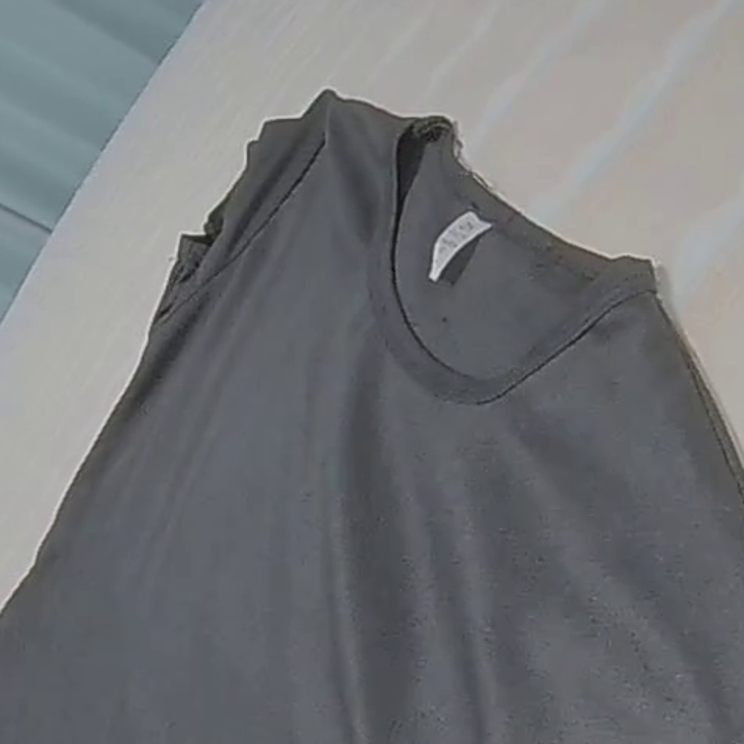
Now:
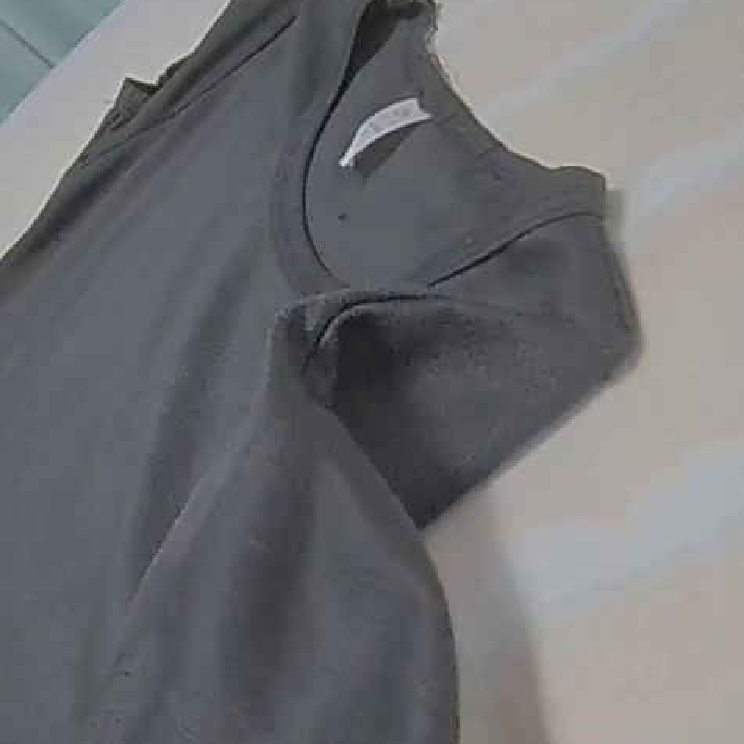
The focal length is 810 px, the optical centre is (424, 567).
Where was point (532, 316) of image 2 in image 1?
[630, 376]
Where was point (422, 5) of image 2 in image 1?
[443, 127]
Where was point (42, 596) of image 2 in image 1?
[287, 669]
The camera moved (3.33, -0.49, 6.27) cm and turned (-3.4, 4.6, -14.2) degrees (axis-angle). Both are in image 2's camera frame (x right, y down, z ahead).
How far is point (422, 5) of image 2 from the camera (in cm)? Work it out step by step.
Same point in image 1: (443, 127)
Lens distortion: too large to triangulate
Estimated depth ~ 26.9 cm
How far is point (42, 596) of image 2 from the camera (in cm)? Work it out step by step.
Same point in image 1: (287, 669)
Lens distortion: too large to triangulate
Estimated depth ~ 22.2 cm
